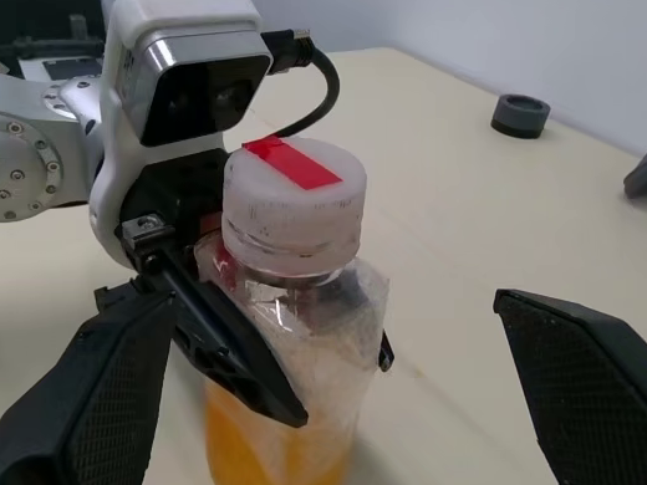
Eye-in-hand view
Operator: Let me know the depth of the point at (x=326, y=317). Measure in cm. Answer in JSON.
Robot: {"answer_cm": 14.3}
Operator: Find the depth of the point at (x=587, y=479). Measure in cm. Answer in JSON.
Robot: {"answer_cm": 7.4}
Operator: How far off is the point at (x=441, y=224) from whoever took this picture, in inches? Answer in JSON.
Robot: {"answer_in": 17.9}
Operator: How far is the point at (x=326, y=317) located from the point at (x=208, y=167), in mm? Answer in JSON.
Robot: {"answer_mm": 88}
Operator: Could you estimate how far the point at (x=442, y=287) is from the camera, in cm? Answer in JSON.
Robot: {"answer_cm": 37.9}
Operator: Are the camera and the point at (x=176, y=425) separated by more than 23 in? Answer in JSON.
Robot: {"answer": false}
